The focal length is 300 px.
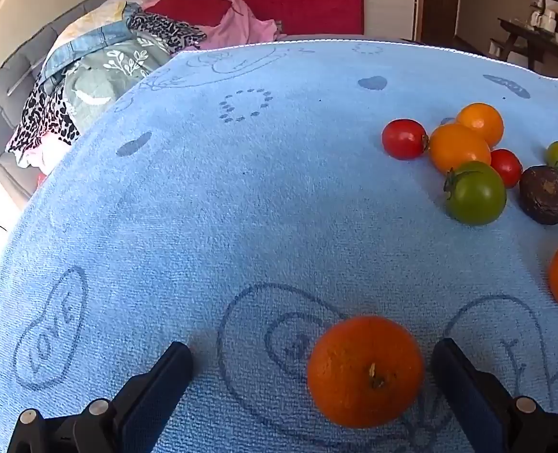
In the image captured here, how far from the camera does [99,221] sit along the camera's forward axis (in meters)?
0.174

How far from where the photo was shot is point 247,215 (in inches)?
6.25

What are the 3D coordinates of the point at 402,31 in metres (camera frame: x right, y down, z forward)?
(1.235, -2.167, 2.493)

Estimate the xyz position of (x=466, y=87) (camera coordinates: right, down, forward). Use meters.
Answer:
(0.206, -0.168, 0.262)

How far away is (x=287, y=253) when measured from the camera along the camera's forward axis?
0.140 meters

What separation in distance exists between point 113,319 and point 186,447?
0.072 metres

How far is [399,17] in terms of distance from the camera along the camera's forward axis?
2.382 meters

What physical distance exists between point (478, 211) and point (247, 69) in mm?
297

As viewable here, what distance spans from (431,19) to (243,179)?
5362 mm

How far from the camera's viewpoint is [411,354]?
0.077 m

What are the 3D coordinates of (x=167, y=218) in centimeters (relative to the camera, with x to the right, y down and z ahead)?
(-6.5, -0.6, 16.5)

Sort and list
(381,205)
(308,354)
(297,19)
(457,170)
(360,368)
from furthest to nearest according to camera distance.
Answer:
(297,19)
(381,205)
(457,170)
(308,354)
(360,368)

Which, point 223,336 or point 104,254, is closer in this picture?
point 223,336

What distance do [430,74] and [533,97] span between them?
0.505 feet

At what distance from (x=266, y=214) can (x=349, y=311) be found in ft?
0.225

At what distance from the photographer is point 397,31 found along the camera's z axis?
2500 mm

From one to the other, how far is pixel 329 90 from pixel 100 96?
0.781 meters

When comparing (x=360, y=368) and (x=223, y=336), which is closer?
(x=360, y=368)

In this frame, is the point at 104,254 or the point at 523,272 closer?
the point at 523,272

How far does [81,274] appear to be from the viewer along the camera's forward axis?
0.147 m

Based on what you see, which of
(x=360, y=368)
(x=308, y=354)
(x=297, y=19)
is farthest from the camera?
(x=297, y=19)

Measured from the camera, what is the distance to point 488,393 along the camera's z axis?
5.8 cm

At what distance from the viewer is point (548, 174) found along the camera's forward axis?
12.5cm
